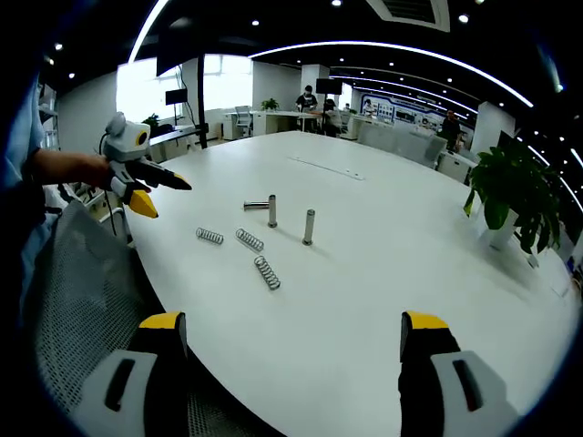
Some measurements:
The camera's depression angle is 34°.
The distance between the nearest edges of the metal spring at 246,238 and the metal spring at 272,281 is 26mm.
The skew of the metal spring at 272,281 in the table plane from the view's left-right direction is 59°.
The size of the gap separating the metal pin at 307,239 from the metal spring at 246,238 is 63mm.
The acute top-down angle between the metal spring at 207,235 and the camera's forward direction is 74°.
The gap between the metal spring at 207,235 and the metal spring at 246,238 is 23mm.
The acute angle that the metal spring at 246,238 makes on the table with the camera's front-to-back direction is 54°.
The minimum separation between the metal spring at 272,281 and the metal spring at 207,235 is 73mm.
